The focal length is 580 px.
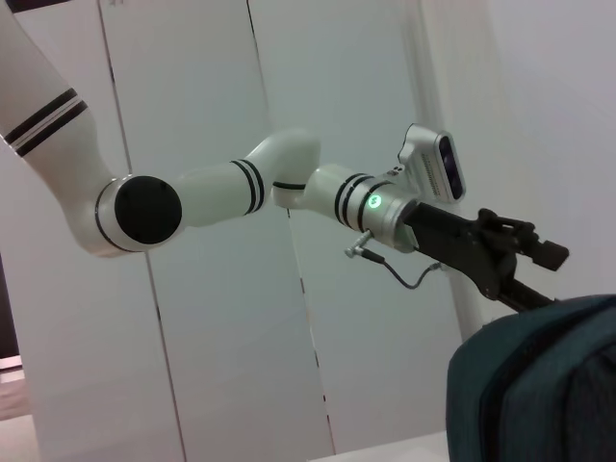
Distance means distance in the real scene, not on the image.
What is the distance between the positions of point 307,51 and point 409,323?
765mm

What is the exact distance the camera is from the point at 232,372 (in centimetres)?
160.1

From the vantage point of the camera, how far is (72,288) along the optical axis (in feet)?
5.244

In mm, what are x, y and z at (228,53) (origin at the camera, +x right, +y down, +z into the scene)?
(-231, -482, 1573)

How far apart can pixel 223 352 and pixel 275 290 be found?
0.742 feet

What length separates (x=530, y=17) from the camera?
953 millimetres

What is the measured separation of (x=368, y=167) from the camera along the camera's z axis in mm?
1532

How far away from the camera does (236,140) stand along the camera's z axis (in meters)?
1.583

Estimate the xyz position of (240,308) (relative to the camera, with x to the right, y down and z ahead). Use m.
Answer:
(-0.203, 0.207, 1.588)

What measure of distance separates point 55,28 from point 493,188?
1253 mm

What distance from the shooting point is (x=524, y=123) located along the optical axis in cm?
100.4

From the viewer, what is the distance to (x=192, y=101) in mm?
1594

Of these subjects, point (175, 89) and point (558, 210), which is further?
point (175, 89)

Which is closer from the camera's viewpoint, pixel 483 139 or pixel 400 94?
pixel 483 139

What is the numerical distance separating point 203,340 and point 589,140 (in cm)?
112.0

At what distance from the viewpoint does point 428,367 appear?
153.2 centimetres

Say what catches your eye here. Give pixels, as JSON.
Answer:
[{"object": "bag", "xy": [539, 386]}]
